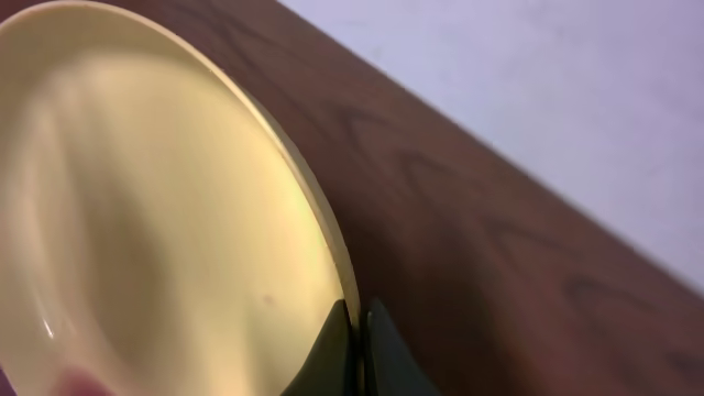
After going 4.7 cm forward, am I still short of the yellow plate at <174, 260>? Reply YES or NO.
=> NO
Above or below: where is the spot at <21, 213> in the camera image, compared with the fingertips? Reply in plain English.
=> The spot at <21, 213> appears above the fingertips in the camera image.
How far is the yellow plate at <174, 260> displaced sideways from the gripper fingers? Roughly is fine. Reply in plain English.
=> 6 cm to the left, roughly.
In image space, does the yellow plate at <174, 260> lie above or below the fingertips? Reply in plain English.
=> In the photo, the yellow plate at <174, 260> is above the fingertips.
